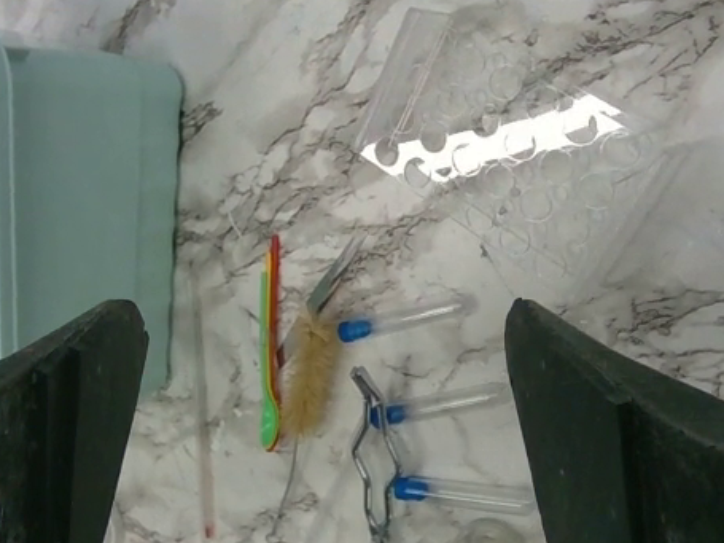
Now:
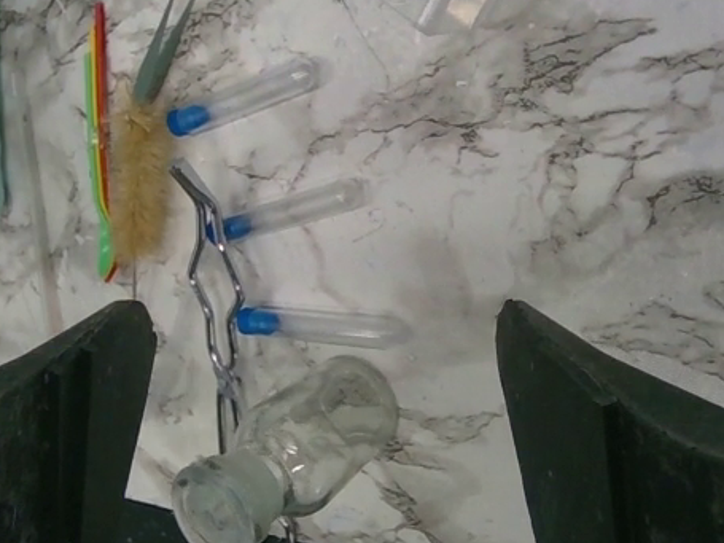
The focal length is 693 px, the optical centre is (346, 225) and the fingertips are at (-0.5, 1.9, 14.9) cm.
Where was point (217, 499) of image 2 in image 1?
out of view
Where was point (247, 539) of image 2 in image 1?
out of view
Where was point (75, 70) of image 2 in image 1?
[248, 282]
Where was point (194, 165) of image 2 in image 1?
[365, 368]
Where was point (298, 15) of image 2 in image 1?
[451, 262]
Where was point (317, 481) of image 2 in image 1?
out of view
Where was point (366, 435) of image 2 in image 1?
out of view
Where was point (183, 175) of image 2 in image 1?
[362, 379]
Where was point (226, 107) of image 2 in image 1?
[389, 323]
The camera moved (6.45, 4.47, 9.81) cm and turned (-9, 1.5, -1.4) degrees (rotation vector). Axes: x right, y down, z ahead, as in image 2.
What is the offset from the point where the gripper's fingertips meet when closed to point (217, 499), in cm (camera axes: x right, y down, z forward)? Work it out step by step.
In image 1: out of view, so can't triangulate
Depth by eye ≈ 23.2 cm
Right of the camera = (x - centre x) * depth / focal length = (217 - 346) * 23.2 / 693 = -4.3 cm
Down from the camera = (y - centre y) * depth / focal length = (499 - 225) * 23.2 / 693 = 9.2 cm
Offset = (right, down, depth) - fingertips = (-4.3, 9.2, 23.2) - (-0.5, 1.9, 14.9) = (-3.8, 7.3, 8.3) cm
Is that point where the fingertips would close? no
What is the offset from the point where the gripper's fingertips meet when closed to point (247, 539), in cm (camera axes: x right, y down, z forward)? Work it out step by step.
In image 1: out of view, so can't triangulate
Depth by eye ≈ 22.8 cm
Right of the camera = (x - centre x) * depth / focal length = (247 - 346) * 22.8 / 693 = -3.3 cm
Down from the camera = (y - centre y) * depth / focal length = (539 - 225) * 22.8 / 693 = 10.3 cm
Offset = (right, down, depth) - fingertips = (-3.3, 10.3, 22.8) - (-0.5, 1.9, 14.9) = (-2.8, 8.4, 7.9) cm
Is that point where the fingertips would close? no
